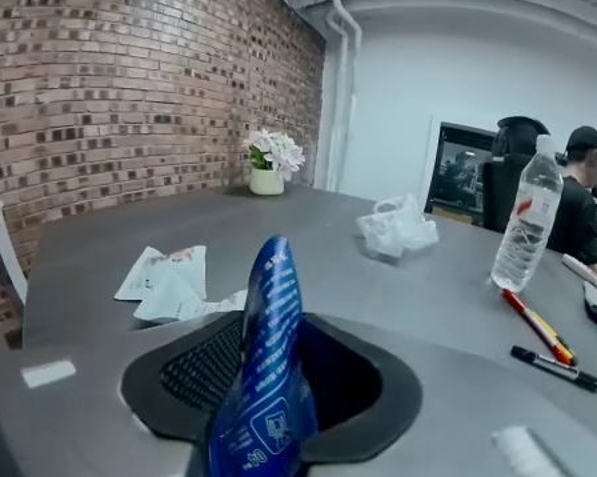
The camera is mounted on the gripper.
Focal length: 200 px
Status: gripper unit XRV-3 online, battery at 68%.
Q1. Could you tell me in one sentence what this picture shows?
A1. A gripper's view of a grey table holding a blue packet, a clear bottle, a crumpled plastic bag, some pens, white packets and a pot of flowers, with a brick wall and people in the background.

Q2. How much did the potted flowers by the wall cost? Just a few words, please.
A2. Can't tell from the photo.

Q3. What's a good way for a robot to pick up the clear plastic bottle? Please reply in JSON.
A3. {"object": "clear plastic bottle", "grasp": "around the middle of the body", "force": "gentle but firm", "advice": "keep it upright and avoid squeezing hard, as thin plastic can buckle"}

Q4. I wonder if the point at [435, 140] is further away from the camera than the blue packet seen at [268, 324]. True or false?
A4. true

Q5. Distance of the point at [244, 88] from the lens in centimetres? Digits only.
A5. 122.0

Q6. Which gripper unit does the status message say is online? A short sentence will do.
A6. The gripper unit online is XRV-3.

